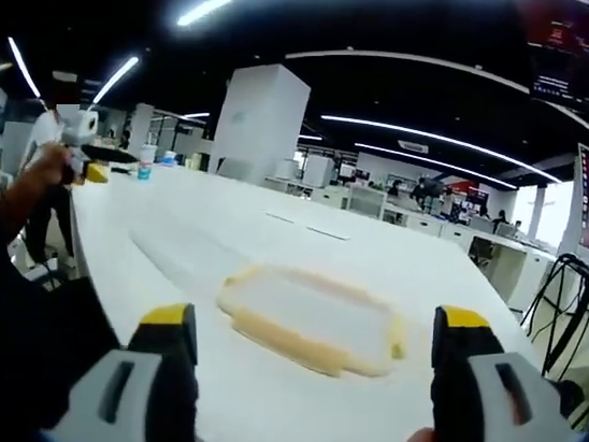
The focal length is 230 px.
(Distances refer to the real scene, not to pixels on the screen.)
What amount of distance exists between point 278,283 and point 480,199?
535.7 centimetres

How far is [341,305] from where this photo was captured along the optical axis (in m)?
0.276

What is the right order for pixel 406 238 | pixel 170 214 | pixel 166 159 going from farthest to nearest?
1. pixel 166 159
2. pixel 406 238
3. pixel 170 214

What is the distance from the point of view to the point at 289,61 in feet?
9.868

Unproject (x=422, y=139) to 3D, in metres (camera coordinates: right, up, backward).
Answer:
(2.979, 1.901, -4.435)

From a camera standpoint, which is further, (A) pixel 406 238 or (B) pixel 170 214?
(A) pixel 406 238

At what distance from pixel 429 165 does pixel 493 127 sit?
2.116m

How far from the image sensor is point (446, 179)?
4.660 metres

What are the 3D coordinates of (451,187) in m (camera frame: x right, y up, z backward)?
(3.929, 0.807, -4.650)

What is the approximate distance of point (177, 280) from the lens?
24.9cm

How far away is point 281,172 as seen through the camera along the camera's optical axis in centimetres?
309.8

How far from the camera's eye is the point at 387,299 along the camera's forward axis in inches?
12.21

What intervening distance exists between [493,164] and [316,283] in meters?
6.415

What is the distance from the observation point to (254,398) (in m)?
0.123

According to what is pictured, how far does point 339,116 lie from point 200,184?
446.1 cm

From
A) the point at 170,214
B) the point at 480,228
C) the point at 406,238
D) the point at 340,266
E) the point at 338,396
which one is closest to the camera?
the point at 338,396

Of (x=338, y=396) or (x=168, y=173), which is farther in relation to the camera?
(x=168, y=173)

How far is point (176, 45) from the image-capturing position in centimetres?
254.1

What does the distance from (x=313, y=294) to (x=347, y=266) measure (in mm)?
150

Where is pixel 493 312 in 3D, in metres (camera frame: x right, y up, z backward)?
(0.365, -0.178, -0.272)

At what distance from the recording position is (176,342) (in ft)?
0.229

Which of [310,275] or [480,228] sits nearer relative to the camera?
[310,275]

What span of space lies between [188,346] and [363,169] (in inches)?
222.67
